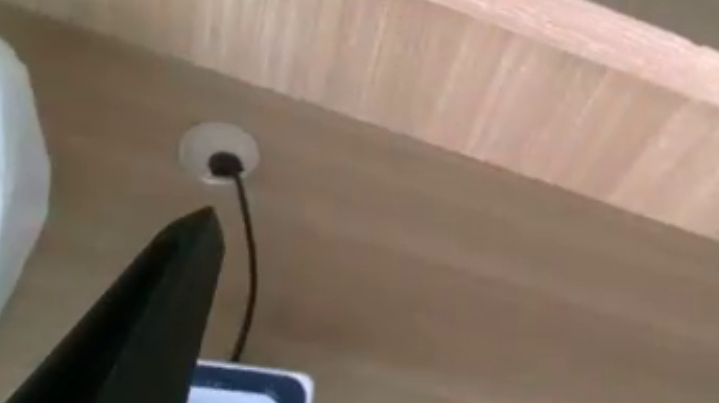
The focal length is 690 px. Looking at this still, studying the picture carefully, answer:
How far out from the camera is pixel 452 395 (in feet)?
1.570

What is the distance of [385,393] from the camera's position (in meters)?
0.469

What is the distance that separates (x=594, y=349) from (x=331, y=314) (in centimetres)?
21.7

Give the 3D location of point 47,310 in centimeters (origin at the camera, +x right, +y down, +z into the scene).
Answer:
(-19.6, 7.0, 45.0)

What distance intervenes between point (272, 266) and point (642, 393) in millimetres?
308

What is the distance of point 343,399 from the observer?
459mm

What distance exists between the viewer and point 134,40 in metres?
0.563

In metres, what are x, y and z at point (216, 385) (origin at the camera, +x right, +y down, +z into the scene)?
(-0.077, 0.100, 0.374)

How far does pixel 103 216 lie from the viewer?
50.0 centimetres

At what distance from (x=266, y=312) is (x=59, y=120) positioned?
0.692 ft

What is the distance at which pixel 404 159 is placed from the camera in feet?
1.937

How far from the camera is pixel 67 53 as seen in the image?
0.564 metres

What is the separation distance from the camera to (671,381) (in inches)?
20.88

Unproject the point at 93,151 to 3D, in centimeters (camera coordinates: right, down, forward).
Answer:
(-19.1, -3.5, 52.4)

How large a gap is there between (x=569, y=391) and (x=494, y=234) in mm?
142

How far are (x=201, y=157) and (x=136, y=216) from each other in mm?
66

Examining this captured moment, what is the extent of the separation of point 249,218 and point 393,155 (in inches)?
5.53

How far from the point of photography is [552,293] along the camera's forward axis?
21.76 inches
